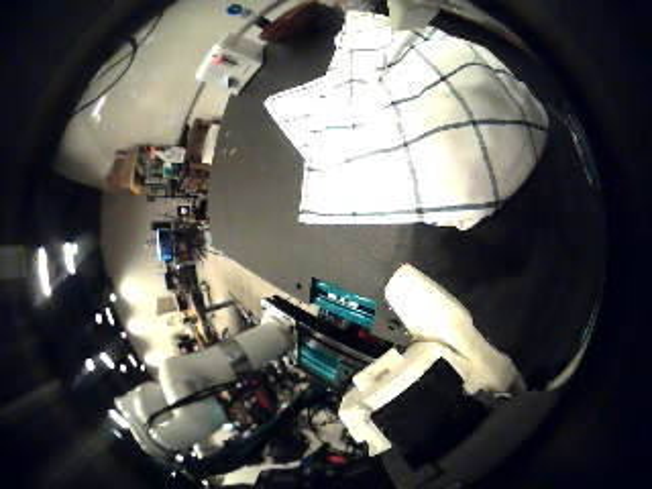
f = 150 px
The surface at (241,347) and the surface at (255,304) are 1.772 meters apart.
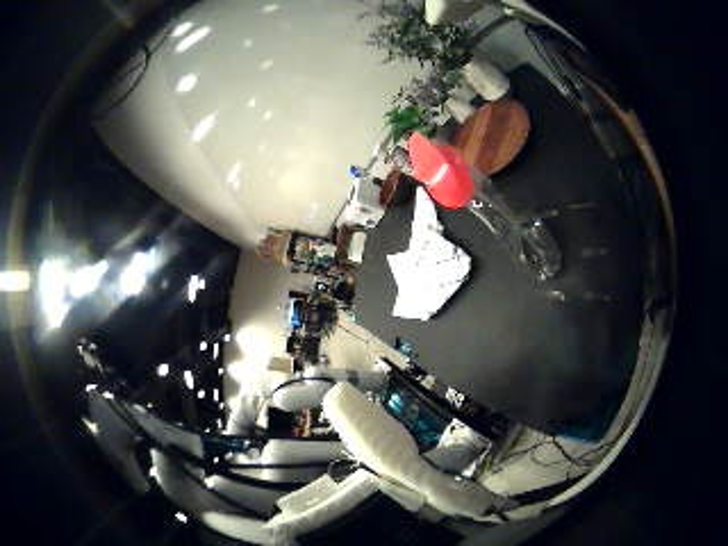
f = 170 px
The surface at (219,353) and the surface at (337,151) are 6.604 meters apart.
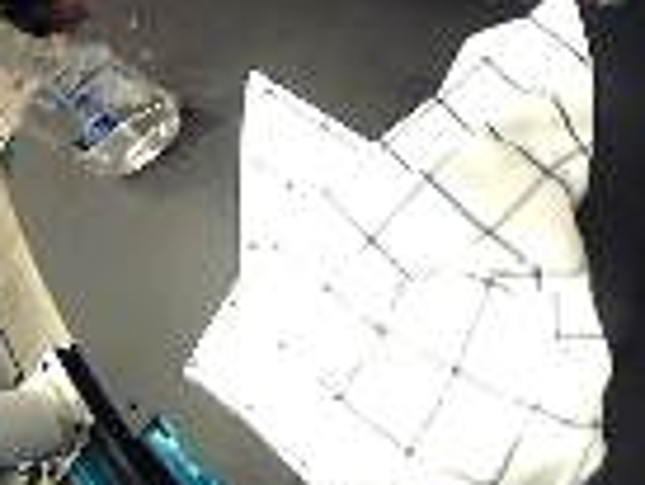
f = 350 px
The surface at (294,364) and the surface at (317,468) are 0.073 meters apart.
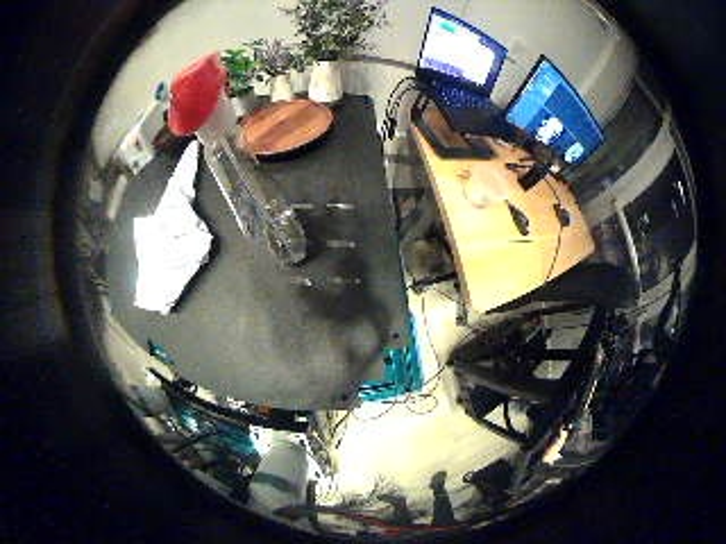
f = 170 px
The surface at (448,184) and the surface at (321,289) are 0.403 meters apart.
